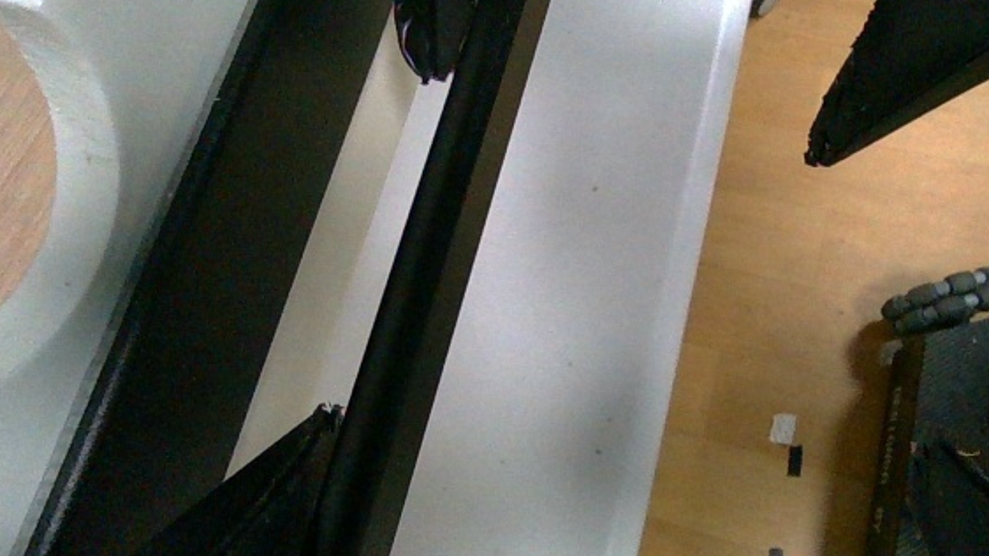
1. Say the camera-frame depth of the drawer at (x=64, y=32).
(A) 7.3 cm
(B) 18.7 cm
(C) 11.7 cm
A
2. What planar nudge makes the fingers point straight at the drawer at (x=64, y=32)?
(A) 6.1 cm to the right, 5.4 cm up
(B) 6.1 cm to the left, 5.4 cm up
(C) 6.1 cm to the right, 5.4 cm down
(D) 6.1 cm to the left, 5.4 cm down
B
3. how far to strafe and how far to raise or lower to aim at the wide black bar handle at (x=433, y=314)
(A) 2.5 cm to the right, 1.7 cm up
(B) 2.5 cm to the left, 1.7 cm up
B
